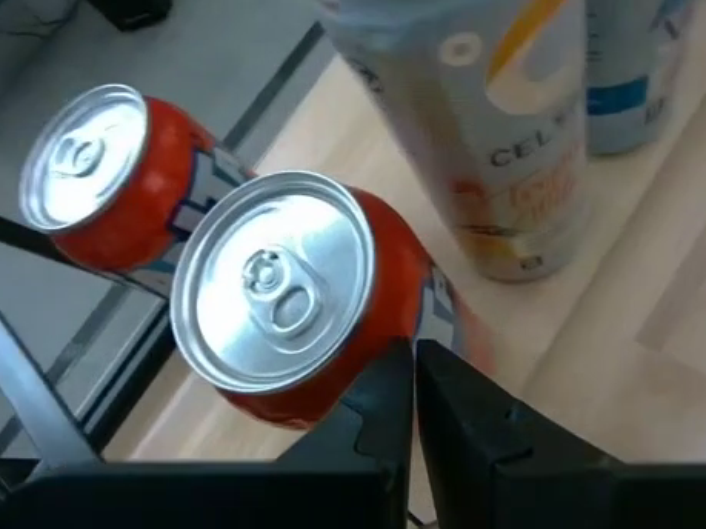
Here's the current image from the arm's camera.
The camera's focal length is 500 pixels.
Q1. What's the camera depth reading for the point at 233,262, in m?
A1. 0.12 m

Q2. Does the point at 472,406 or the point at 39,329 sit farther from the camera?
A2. The point at 39,329

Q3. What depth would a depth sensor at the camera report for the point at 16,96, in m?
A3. 2.34 m

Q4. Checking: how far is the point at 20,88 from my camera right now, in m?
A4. 2.35 m

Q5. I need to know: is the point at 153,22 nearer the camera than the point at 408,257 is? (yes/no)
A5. No

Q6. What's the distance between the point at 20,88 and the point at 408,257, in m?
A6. 2.84 m

